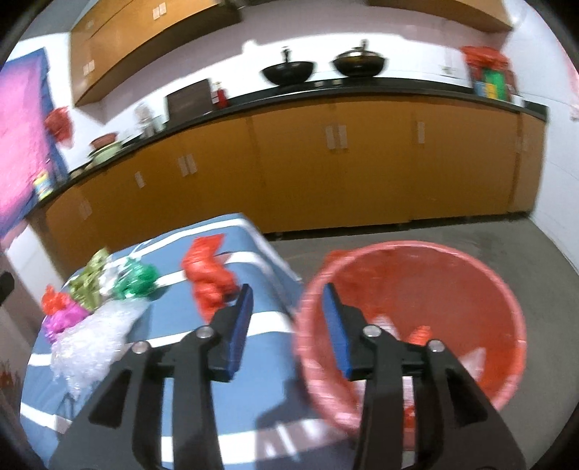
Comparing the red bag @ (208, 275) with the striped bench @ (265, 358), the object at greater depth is the red bag.
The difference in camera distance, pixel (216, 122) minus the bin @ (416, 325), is 0.588 m.
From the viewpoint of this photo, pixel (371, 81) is 0.927 m away.
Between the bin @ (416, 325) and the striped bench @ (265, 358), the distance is 0.289 m.
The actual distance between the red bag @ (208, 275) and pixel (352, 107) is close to 0.909 m.
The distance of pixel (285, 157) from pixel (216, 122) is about 0.373 m.
